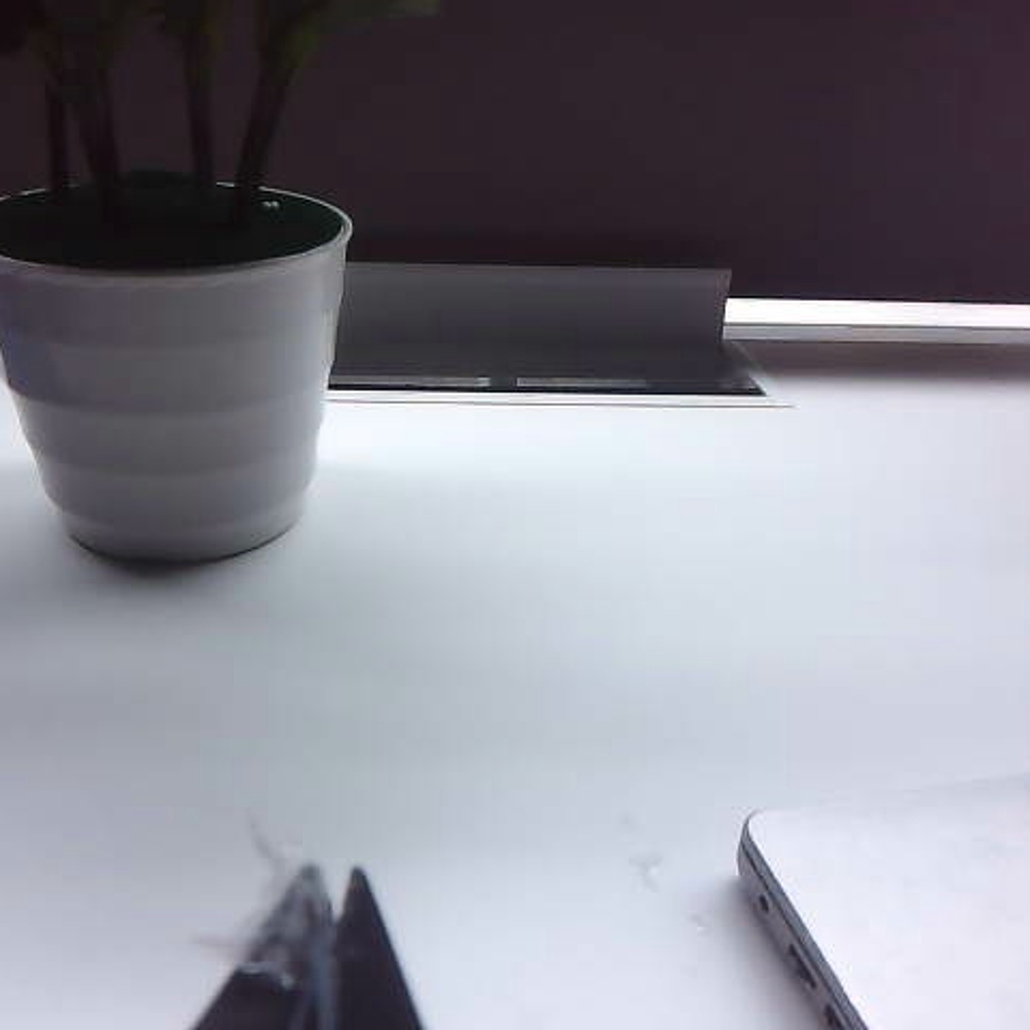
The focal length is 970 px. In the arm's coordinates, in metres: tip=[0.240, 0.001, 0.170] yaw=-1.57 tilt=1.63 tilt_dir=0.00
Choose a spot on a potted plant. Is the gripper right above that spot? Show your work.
Potted plant: pixel (159, 305)
Spot straight below the gripper: below the image
Gap right in the image ~ -0.088 m
Gap up in the image ~ 0.282 m
Image right, in the arm's axes = (cos(yaw), sin(yaw)) = (cos(-1.57), sin(-1.57)) = (0.001, -1.000)
Image up, in the arm's axes = (-sin(yaw), cos(yaw)) = (1.000, 0.001)
Move = gap right * image right + gap up * image up = -0.088 * (0.001, -1.000) + 0.282 * (1.000, 0.001) = (0.282, 0.088) m
New position = tip + move = (0.240, 0.001) + (0.282, 0.088) = (0.522, 0.089) m
Distance to move = sqrt(0.282**2 + 0.088**2) = 0.295 m
Lined up (within 0.02 m)? 0.295 >= 0.02, so no
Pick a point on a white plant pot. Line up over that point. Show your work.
White plant pot: pixel (164, 387)
Spot straight below the gripper: below the image
Gap right in the image ~ -0.092 m
Gap up in the image ~ 0.290 m
Image right, in the arm's axes = (cos(yaw), sin(yaw)) = (cos(-1.57), sin(-1.57)) = (0.001, -1.000)
Image up, in the arm's axes = (-sin(yaw), cos(yaw)) = (1.000, 0.001)
Move = gap right * image right + gap up * image up = -0.092 * (0.001, -1.000) + 0.290 * (1.000, 0.001) = (0.290, 0.092) m
New position = tip + move = (0.240, 0.001) + (0.290, 0.092) = (0.530, 0.093) m
Distance to move = sqrt(0.290**2 + 0.092**2) = 0.304 m
Lined up before the move (within 0.02 m)? 0.304 >= 0.02, so no
